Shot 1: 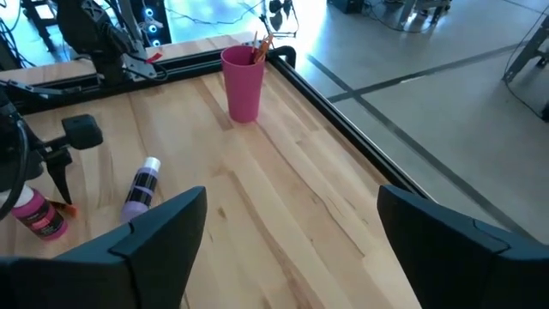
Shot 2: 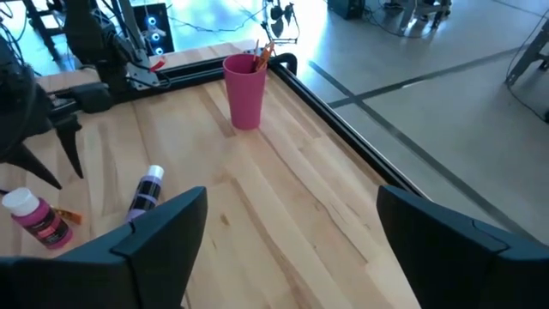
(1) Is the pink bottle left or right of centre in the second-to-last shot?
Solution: Left
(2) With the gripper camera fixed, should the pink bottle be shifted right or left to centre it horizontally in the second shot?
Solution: Right
